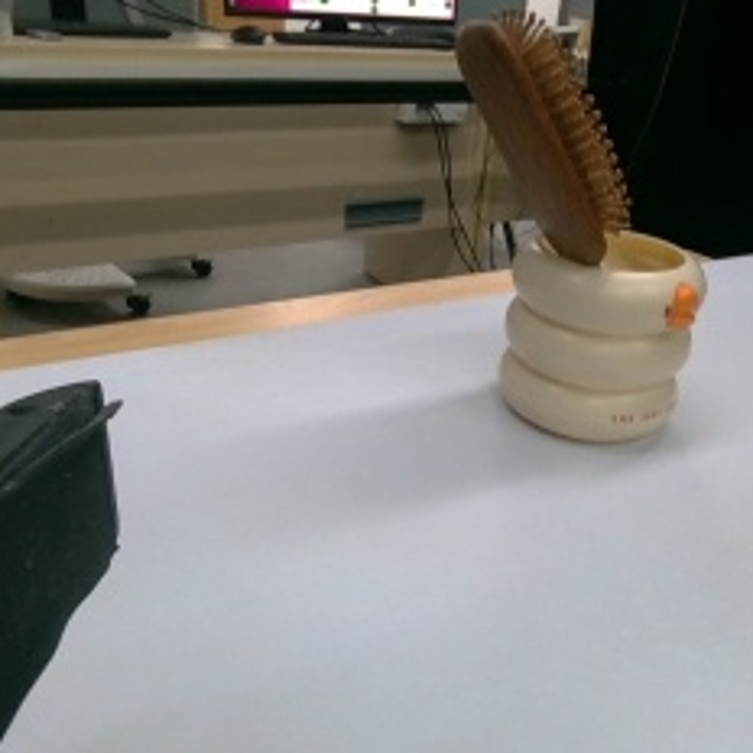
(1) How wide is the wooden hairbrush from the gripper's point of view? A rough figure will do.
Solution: Something like 5 centimeters.
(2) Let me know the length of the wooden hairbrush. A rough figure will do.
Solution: Roughly 11 centimeters at its longest.
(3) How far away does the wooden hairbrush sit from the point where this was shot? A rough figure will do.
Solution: 31 centimeters from the camera.
